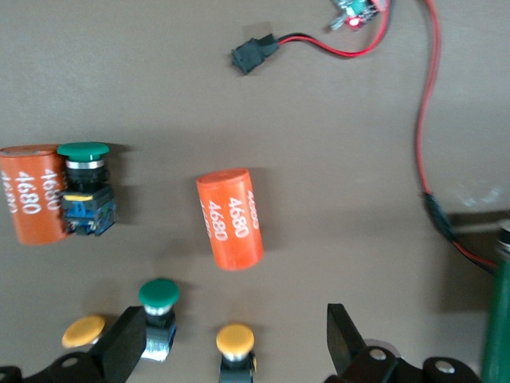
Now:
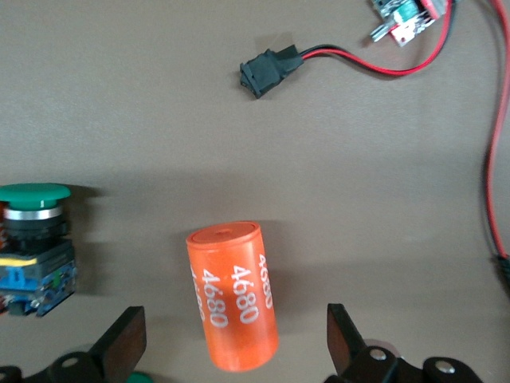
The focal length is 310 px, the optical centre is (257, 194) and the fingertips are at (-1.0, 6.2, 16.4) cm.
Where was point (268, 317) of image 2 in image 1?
[256, 234]
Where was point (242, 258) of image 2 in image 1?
[236, 192]
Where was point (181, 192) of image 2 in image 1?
[190, 147]
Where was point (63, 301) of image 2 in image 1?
[109, 227]
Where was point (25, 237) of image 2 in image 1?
[82, 181]
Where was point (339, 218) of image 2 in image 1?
[308, 165]
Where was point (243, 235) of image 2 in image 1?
[236, 177]
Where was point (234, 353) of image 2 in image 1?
[232, 258]
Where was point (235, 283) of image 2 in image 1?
[231, 210]
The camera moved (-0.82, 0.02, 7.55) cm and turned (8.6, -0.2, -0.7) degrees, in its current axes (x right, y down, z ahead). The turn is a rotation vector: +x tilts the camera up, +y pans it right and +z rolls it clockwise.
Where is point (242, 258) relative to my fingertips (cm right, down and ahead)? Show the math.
In image 1: (236, 192)
Lens distortion: small, but there's too little parallax to triangulate reliably
Depth by eye ≈ 17.4 cm
Right of the camera = (x - centre x) × depth / focal length = (242 - 257) × 17.4 / 310 = -0.8 cm
Down from the camera = (y - centre y) × depth / focal length = (258 - 194) × 17.4 / 310 = 3.6 cm
From the fingertips = (right, down, depth) - fingertips = (-0.8, 3.6, 17.4) - (-1.0, 6.2, 16.4) = (0.2, -2.6, 1.0) cm
Between the fingers? no
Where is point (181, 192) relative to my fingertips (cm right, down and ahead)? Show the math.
In image 1: (190, 147)
Lens distortion: small
With the camera's turn undone = (190, 147) rotated by (-8.6, 0.2, 0.7) degrees = (192, 193)
Disparity in x = 192 - 181 = 11 px
Pixels from centre = 192 - 257 = -65 px
Depth = (focal length × move right - pixels from centre × move ahead) / disparity = (310 × (-0.82) - (-65) × 7.55) / 11 = (-254.2 - (-490.75)) / 11 = 236.55 / 11 = 21.5 cm
Right of the camera = (x - centre x) × depth / focal length = (181 - 257) × 21.5 / 310 = -5.3 cm
Down from the camera = (y - centre y) × depth / focal length = (192 - 194) × 21.5 / 310 = -0.1 cm
From the fingertips = (right, down, depth) - fingertips = (-5.3, -0.1, 21.5) - (-1.0, 6.2, 16.4) = (-4.3, -6.3, 5.1) cm
Between the fingers? no
